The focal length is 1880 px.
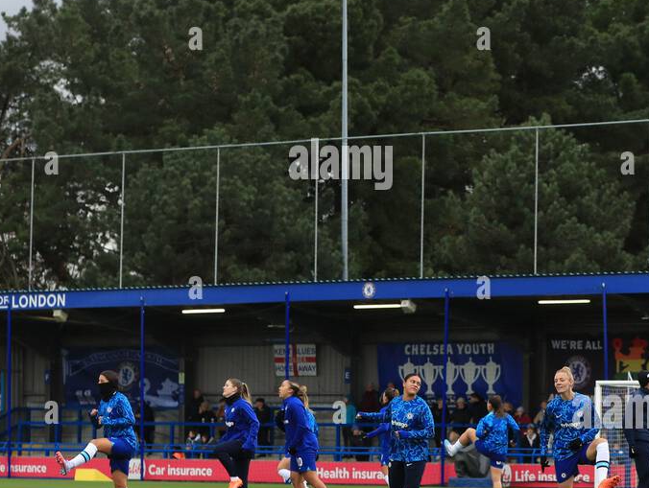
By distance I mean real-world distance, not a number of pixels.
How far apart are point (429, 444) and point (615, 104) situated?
2082 inches

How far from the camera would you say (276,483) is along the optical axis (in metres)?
43.8

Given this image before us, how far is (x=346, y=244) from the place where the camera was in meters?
56.1

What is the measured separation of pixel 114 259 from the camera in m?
68.2

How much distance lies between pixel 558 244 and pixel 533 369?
10.4m

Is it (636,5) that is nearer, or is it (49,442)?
(49,442)

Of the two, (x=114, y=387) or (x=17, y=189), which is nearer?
(x=114, y=387)

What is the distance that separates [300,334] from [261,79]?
19.1 m

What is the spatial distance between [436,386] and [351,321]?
119 inches

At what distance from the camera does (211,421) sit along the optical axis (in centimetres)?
5078

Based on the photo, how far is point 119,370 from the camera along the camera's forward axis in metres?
56.4

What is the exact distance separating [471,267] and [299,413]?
3737cm

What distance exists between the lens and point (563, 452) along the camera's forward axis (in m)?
19.6

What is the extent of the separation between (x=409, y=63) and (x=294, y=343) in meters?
22.7

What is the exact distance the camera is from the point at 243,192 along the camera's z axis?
199 feet

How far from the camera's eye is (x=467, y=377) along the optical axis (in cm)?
5111

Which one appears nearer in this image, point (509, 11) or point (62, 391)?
point (62, 391)

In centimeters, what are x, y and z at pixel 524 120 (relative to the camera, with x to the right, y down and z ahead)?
(789, -488, 7417)

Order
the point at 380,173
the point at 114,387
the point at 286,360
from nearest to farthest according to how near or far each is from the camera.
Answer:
1. the point at 114,387
2. the point at 286,360
3. the point at 380,173

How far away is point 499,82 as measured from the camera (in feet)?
241

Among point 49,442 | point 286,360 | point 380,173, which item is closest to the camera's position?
point 286,360

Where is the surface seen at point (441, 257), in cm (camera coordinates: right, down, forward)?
(393, 45, 6352)

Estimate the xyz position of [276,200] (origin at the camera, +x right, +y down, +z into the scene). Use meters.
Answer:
(-1.54, -1.40, 61.19)
